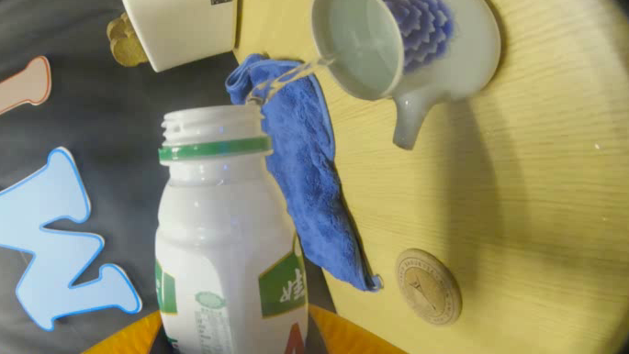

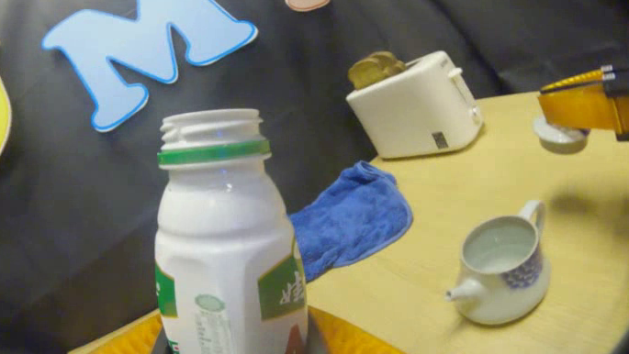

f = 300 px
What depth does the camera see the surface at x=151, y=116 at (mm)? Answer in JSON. {"result_mm": 438}
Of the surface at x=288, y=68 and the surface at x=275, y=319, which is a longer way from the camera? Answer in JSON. {"result": "surface at x=288, y=68"}
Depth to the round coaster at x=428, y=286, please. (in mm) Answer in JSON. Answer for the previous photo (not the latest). {"result_mm": 270}
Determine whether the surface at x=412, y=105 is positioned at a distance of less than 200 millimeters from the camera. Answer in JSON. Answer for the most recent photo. {"result": false}
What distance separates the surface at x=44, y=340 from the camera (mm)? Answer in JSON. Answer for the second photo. {"result_mm": 334}
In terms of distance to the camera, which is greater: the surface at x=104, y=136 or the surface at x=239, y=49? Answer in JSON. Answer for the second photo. {"result": "surface at x=239, y=49"}
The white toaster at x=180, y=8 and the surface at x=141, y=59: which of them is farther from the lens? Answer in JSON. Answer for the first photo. {"result": "surface at x=141, y=59"}
